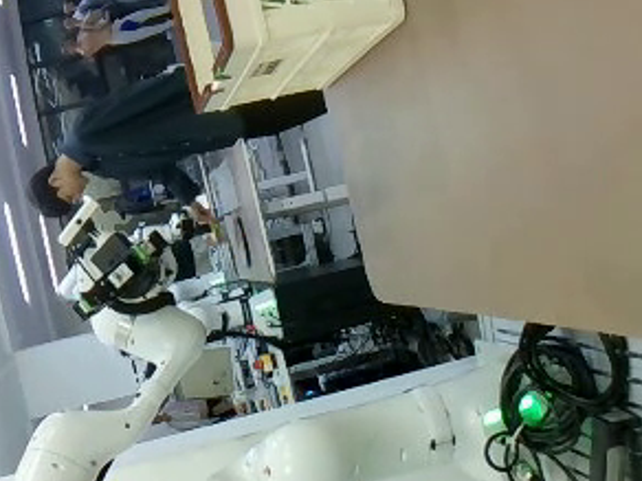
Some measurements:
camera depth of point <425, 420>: 102 centimeters
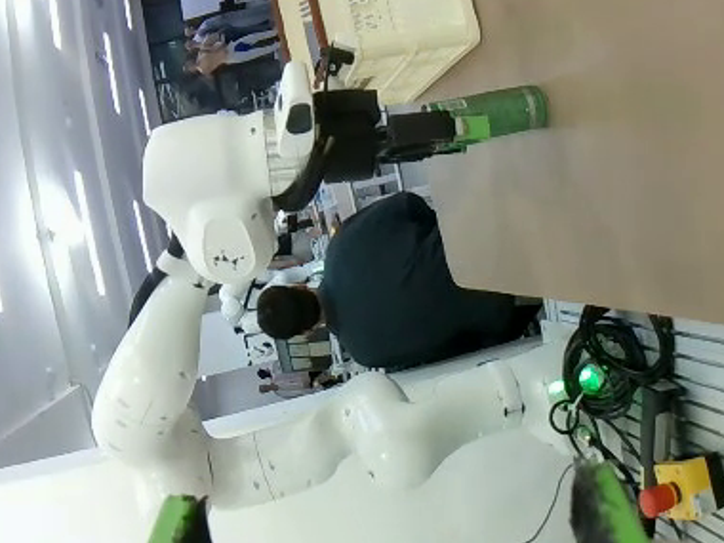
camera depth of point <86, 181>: 517 centimeters
